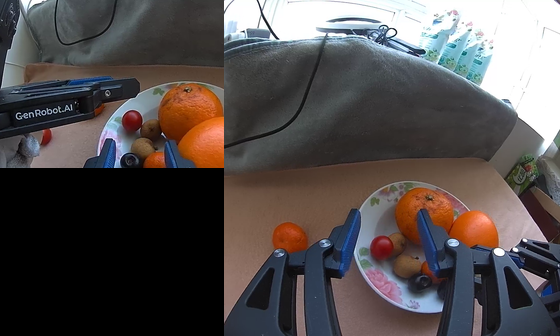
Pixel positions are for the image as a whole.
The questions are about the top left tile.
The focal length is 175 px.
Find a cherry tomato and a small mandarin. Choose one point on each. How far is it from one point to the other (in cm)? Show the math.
Cherry tomato: pixel (132, 120), depth ≈ 19.8 cm
Small mandarin: pixel (156, 167), depth ≈ 14.7 cm
Offset in the image plane ≈ 4.3 cm
Depth offset = 19.8 - 14.7 = 5.1 cm
Total distance = sqrt(offset in the image plane^2 + depth offset^2) = sqrt(4.3^2 + 5.1^2) = 6.7 cm
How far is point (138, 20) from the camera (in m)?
0.251
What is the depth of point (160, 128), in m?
0.201
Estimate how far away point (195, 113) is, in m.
0.157
